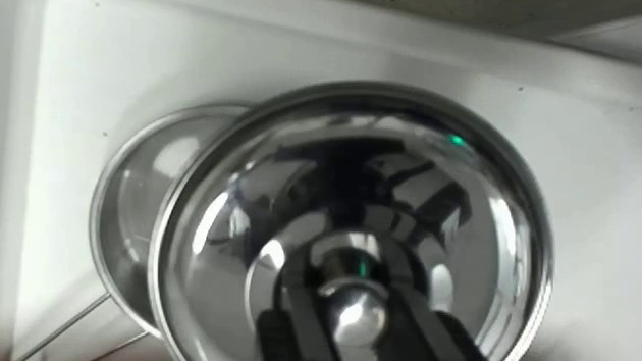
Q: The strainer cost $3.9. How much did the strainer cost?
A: $3.9
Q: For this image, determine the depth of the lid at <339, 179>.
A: approximately 0.18 meters
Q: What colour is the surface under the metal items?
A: White
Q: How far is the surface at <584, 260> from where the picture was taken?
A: approximately 0.29 meters
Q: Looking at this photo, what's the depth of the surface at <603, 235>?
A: approximately 0.29 meters
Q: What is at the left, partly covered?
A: A round mesh strainer
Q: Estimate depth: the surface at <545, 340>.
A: approximately 0.30 meters
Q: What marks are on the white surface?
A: It has a few small dark specks.
